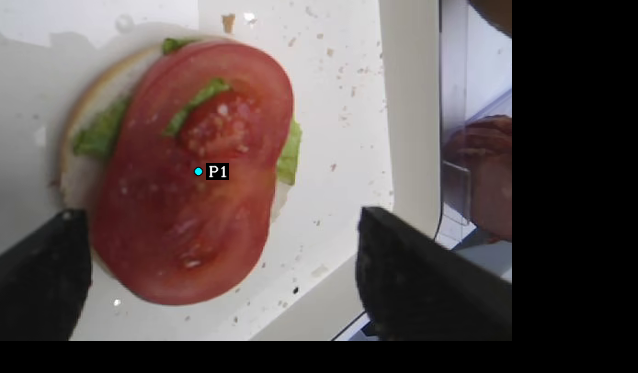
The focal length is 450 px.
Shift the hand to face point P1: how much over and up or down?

Getting the TCP in line with point P1 takes 0.3 in left and 0.3 in up.

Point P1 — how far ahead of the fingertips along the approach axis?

Counting only the direction the gripper points, point P1 is ahead of the jaw tips by 1.0 in.

